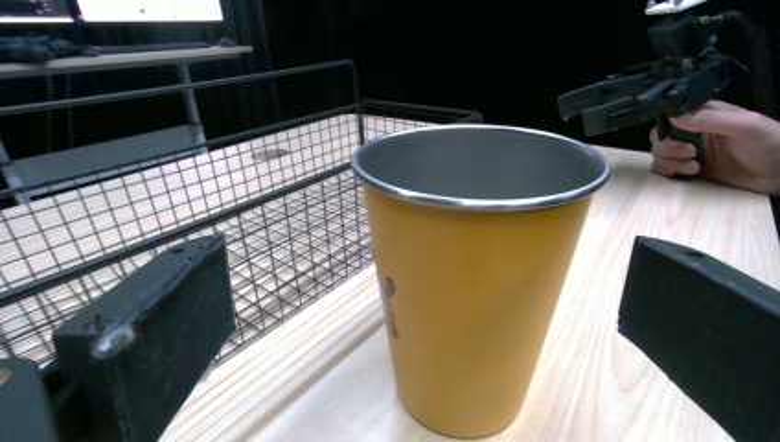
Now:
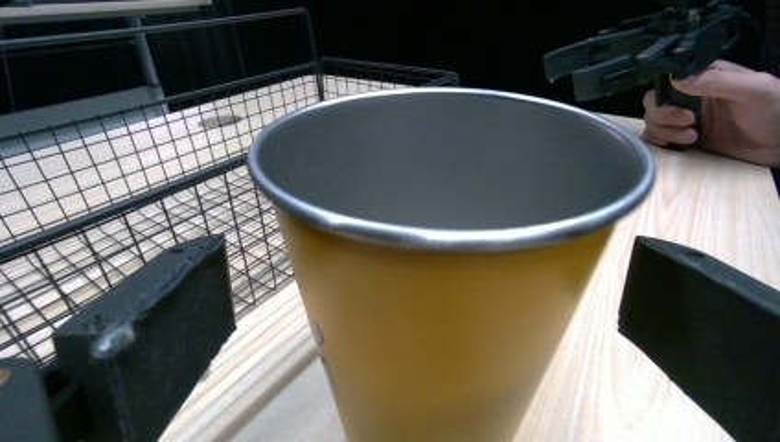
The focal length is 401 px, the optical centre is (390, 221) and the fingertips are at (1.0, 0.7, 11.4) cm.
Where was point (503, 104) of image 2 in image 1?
[516, 136]
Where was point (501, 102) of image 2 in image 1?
[515, 135]
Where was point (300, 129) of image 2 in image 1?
[375, 152]
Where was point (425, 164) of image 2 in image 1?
[457, 179]
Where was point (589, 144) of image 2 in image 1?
[574, 160]
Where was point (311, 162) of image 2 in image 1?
[383, 174]
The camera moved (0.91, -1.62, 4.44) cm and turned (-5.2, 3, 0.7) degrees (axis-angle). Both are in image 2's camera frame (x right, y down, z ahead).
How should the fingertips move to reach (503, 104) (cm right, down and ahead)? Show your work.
Same point in image 1: (516, 136)
Lens distortion: small
With the camera's turn undone = (516, 136) rotated by (5.2, -3, -0.7) degrees = (495, 97)
Shift in x = 495 - 503 = -8 px, too small to triangulate
Depth by eye ≈ 11.8 cm
Right of the camera = (x - centre x) · depth / focal length = (503 - 390) · 11.8 / 401 = 3.3 cm
Down from the camera = (y - centre y) · depth / focal length = (104 - 221) · 11.8 / 401 = -3.4 cm
Offset = (right, down, depth) - fingertips = (3.3, -3.4, 11.8) - (1.0, 0.7, 11.4) = (2.3, -4.1, 0.4) cm
Would closing now pinch that exact spot? no
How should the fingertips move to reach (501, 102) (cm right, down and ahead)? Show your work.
Same point in image 1: (515, 135)
Lens distortion: small
With the camera's turn undone = (515, 135) rotated by (5.2, -3, -0.7) degrees = (494, 96)
Shift in x = 494 - 501 = -7 px, too small to triangulate
Depth by eye ≈ 11.8 cm
Right of the camera = (x - centre x) · depth / focal length = (501 - 390) · 11.8 / 401 = 3.3 cm
Down from the camera = (y - centre y) · depth / focal length = (102 - 221) · 11.8 / 401 = -3.5 cm
Offset = (right, down, depth) - fingertips = (3.3, -3.5, 11.8) - (1.0, 0.7, 11.4) = (2.3, -4.2, 0.4) cm
Would closing now pinch that exact spot? no
